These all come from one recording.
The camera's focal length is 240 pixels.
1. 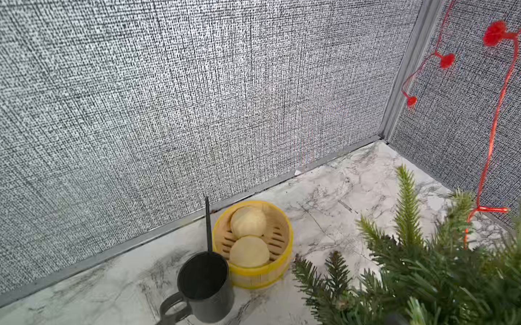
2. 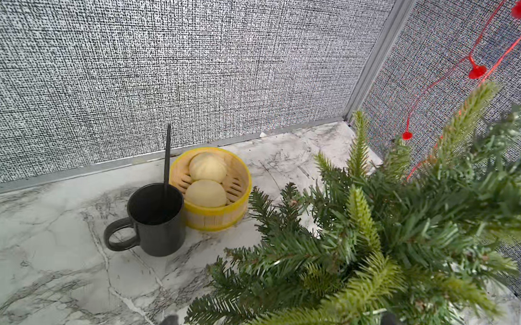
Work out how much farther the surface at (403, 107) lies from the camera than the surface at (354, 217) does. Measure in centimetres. The depth gap between the surface at (354, 217) and the farther surface at (403, 107) is 57.9 centimeters.
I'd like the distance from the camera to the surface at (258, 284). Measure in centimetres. The camera sees the surface at (258, 284) at a depth of 19.7 centimeters.
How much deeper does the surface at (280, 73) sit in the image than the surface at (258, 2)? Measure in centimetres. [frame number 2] The camera's distance to the surface at (280, 73) is greater than its distance to the surface at (258, 2) by 13.7 centimeters.
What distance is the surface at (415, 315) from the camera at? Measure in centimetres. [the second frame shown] The depth of the surface at (415, 315) is 15.0 centimeters.
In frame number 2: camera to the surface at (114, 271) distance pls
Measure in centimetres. The camera sees the surface at (114, 271) at a depth of 39.0 centimeters.
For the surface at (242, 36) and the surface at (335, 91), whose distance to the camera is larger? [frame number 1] Of the surface at (242, 36) and the surface at (335, 91), the camera is farther from the surface at (335, 91).
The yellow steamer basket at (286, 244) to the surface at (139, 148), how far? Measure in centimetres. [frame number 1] In the real scene, the yellow steamer basket at (286, 244) and the surface at (139, 148) are separated by 33.3 centimeters, point to point.
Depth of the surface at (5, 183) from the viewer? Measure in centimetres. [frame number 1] The camera depth at the surface at (5, 183) is 40.3 centimeters.
